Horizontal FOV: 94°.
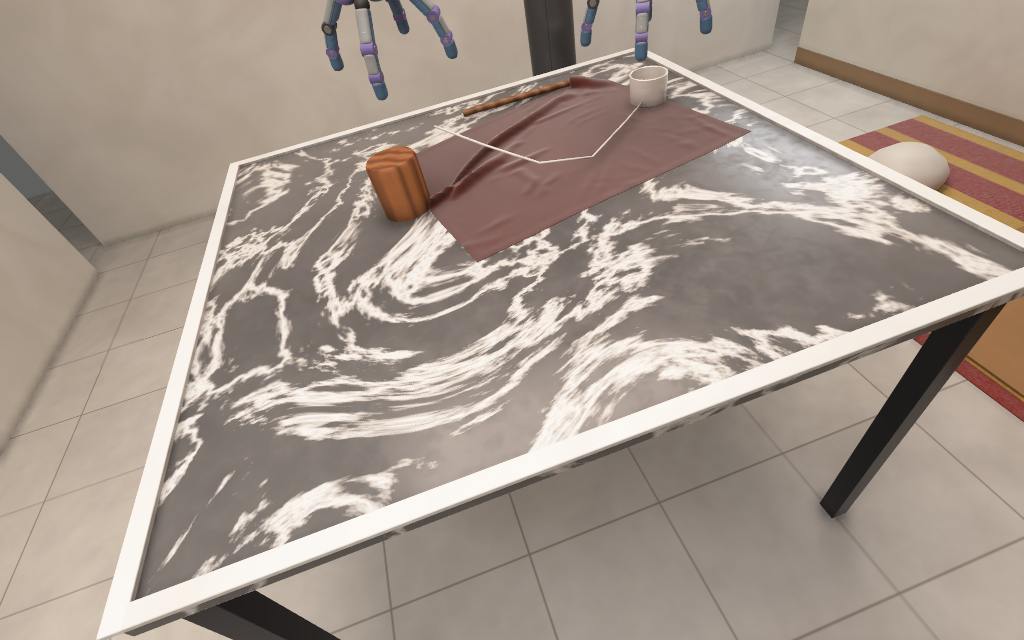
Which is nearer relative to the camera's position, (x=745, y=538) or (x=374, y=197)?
(x=374, y=197)

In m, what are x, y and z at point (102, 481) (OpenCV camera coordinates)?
(-1.314, 0.518, 1.548)

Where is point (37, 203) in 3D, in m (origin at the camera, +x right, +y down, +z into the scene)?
(-3.265, -0.802, 3.320)

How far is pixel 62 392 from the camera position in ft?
6.19

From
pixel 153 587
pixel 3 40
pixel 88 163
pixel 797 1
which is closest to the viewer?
pixel 153 587

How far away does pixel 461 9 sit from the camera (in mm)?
2483

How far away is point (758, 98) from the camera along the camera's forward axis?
2680 millimetres

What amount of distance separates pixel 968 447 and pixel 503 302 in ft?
4.19

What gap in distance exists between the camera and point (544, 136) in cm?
108.3

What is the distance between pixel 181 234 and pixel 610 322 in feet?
9.30

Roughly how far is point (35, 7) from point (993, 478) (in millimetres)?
3652

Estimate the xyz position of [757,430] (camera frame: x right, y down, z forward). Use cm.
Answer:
(66.7, 30.0, 131.0)

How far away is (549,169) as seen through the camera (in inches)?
38.37

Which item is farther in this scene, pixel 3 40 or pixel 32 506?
pixel 3 40

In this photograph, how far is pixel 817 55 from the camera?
2764 mm

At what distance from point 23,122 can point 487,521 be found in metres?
2.82

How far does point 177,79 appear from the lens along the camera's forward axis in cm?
231.6

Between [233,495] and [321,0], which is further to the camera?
[321,0]

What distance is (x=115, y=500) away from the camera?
1.49m

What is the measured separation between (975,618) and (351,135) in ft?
5.75

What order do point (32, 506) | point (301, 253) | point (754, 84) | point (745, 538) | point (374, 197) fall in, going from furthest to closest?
point (754, 84) > point (32, 506) > point (745, 538) > point (374, 197) > point (301, 253)

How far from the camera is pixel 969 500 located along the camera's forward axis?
1107 millimetres

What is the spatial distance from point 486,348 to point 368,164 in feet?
1.49
